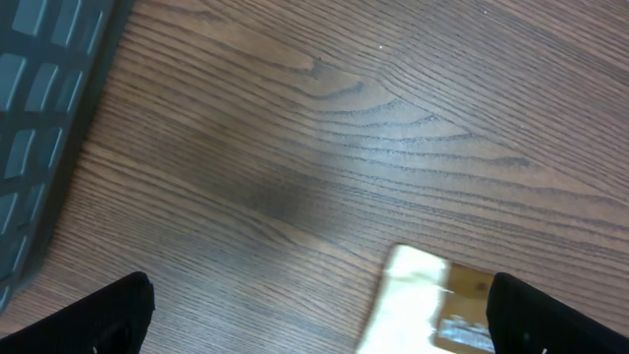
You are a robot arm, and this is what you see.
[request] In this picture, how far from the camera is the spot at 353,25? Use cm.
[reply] 23.4 centimeters.
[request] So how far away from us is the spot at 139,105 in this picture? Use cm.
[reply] 23.6 centimeters.
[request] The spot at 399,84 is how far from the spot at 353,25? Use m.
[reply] 0.055 meters.
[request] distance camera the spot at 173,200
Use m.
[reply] 0.246 meters.
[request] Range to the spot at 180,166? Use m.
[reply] 0.243 meters.
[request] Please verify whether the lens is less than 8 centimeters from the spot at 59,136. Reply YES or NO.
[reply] NO.
